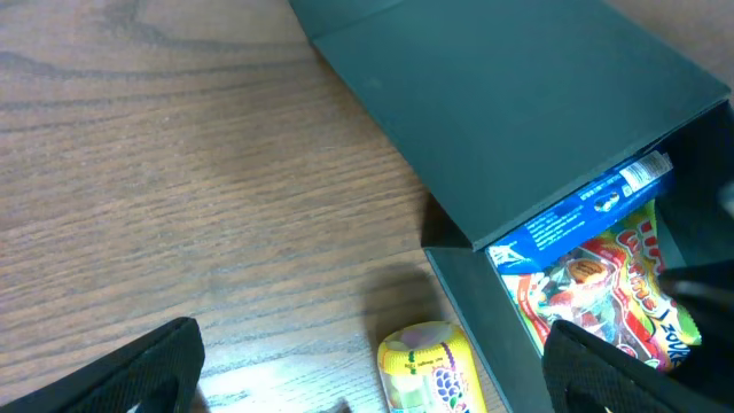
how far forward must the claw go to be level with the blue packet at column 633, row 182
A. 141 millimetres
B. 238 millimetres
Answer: A
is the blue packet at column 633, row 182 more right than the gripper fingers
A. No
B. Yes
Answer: B
